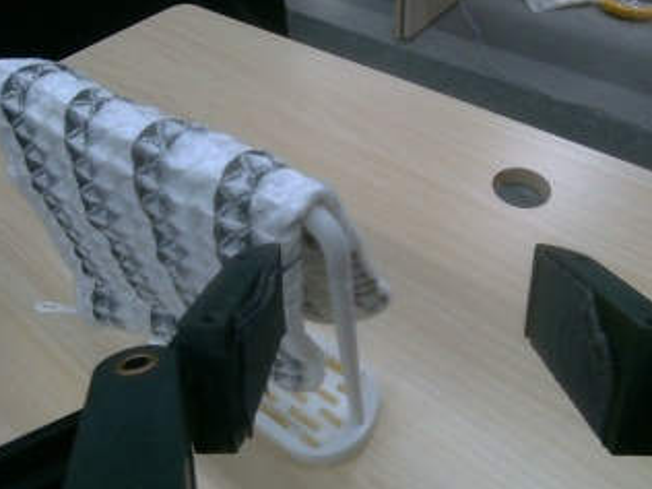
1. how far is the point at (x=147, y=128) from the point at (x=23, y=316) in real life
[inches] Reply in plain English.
My estimate is 10.9 in.
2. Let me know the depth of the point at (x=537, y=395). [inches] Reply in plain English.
10.6 in from the camera.
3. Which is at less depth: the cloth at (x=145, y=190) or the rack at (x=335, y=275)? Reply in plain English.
The rack is nearer.
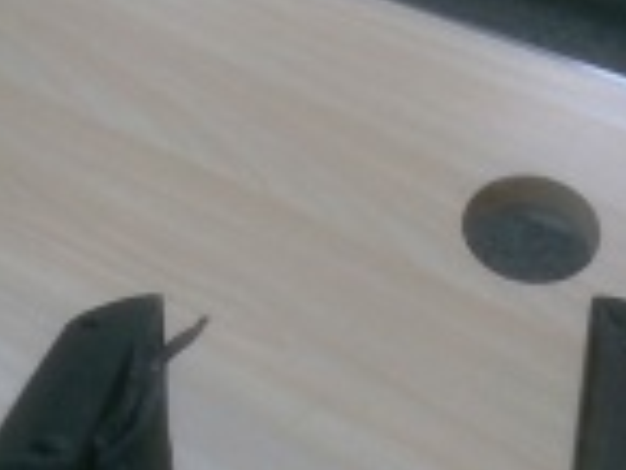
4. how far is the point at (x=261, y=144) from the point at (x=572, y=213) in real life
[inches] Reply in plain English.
My estimate is 4.9 in.
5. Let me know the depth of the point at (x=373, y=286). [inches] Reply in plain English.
13.4 in from the camera.
